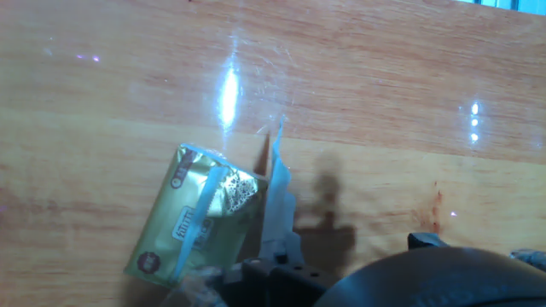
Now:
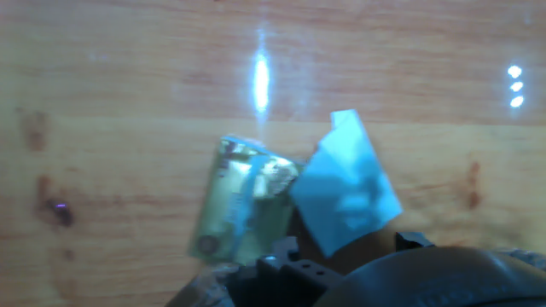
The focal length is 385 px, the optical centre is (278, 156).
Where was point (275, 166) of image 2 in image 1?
[234, 180]
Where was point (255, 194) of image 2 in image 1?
[210, 208]
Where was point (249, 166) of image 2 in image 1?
[207, 178]
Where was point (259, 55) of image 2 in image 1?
[230, 63]
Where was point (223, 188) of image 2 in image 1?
[174, 200]
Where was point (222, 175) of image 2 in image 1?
[175, 186]
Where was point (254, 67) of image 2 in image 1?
[223, 74]
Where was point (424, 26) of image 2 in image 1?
[398, 51]
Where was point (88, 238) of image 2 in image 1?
[14, 247]
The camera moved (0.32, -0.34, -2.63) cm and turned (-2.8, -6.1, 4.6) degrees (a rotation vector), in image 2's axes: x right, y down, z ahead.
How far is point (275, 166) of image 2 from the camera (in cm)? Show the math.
Match in image 1: (234, 180)
Lens distortion: small
Corrected for the turn = (234, 180) rotated by (2.8, 6.1, -4.6) degrees = (276, 163)
Disparity in y = 163 − 166 = -3 px, too small to triangulate
Estimated depth ≈ 35.5 cm
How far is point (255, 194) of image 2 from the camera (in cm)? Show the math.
Match in image 1: (210, 208)
Lens distortion: small
Corrected for the turn = (210, 208) rotated by (2.8, 6.1, -4.6) degrees = (255, 192)
Disparity in y = 192 − 194 = -2 px, too small to triangulate
Estimated depth ≈ 35.5 cm
